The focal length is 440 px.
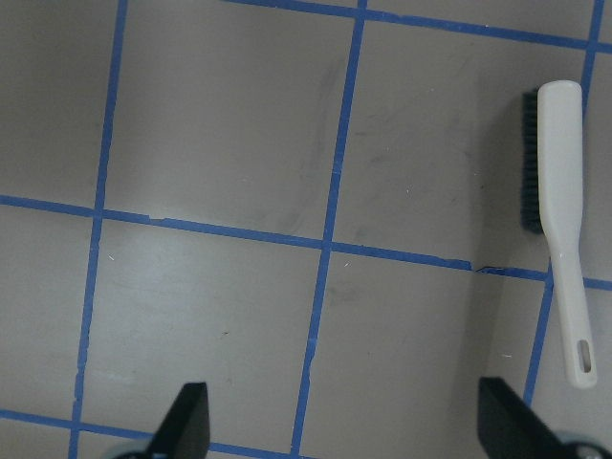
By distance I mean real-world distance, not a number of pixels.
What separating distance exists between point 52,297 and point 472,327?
1.493 feet

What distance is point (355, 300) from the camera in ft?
1.55

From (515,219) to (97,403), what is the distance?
495mm

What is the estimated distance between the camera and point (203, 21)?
1.483 ft

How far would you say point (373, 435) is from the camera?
48.3 centimetres

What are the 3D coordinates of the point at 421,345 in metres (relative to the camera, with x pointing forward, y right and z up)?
(0.474, 0.117, -0.128)

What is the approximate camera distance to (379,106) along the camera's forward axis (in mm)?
455

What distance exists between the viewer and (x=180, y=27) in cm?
45.3

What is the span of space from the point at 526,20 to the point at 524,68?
47 millimetres

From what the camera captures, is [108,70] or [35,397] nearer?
[108,70]

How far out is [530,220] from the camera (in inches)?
18.14

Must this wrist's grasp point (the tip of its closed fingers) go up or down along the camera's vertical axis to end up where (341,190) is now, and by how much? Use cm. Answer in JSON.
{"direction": "up", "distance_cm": 9.8}

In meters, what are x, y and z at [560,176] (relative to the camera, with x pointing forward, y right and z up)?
(0.408, 0.230, 0.046)

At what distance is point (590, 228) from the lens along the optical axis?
0.46 meters

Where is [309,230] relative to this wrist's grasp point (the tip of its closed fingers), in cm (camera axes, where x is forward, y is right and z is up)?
(30.8, -1.3, 5.5)

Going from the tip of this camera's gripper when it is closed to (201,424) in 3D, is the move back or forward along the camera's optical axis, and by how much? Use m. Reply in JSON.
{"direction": "back", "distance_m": 0.023}

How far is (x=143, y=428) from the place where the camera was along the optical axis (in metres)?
0.49

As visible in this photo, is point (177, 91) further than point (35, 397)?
No

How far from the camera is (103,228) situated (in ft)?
1.55

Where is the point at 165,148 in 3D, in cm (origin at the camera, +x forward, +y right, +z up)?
(46.3, -15.3, 8.2)

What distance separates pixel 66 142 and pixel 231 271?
0.720ft

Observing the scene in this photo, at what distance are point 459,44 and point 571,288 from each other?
26.0 cm

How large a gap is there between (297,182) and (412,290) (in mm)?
167

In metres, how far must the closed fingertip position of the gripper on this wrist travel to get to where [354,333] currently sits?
0.32
